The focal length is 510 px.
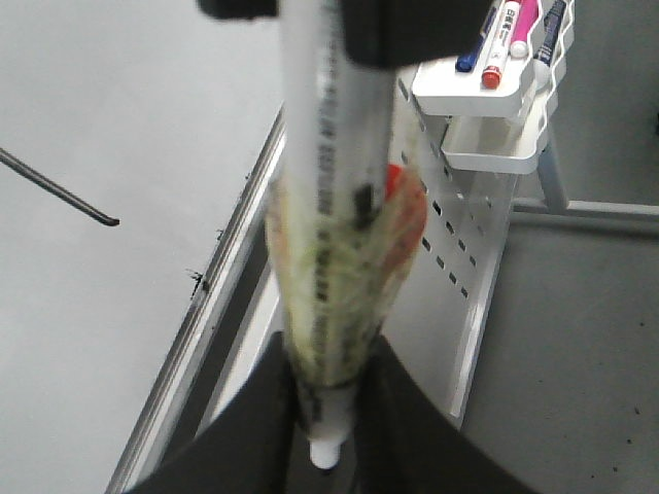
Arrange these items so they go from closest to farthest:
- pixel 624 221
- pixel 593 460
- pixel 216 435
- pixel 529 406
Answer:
pixel 216 435, pixel 593 460, pixel 529 406, pixel 624 221

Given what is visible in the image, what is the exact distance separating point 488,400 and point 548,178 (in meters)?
0.42

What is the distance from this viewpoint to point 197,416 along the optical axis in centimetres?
25.6

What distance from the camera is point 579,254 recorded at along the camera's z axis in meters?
0.98

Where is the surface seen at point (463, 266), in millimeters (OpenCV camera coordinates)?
(149, 44, 567)

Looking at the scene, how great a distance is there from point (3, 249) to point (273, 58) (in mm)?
160

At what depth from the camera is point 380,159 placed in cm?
6.9

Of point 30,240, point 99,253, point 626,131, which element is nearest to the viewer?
point 30,240

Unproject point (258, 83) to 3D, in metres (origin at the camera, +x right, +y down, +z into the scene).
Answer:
(-0.037, -0.074, 0.264)

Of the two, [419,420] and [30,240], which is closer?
[419,420]

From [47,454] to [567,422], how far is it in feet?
2.88

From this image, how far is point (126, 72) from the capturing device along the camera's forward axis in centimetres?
20.3

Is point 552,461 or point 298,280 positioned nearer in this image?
point 298,280

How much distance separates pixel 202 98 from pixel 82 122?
0.06 m

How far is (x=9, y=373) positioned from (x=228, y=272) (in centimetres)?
10.1

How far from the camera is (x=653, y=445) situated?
79.3 centimetres

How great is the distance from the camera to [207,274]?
24.7 centimetres

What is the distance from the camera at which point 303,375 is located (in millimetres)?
96

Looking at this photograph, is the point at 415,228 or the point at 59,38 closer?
the point at 415,228

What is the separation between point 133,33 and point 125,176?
0.187 ft

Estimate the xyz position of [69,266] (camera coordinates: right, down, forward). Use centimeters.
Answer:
(-9.8, 1.5, 19.2)

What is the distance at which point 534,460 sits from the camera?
2.830ft

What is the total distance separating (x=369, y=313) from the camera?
87 mm
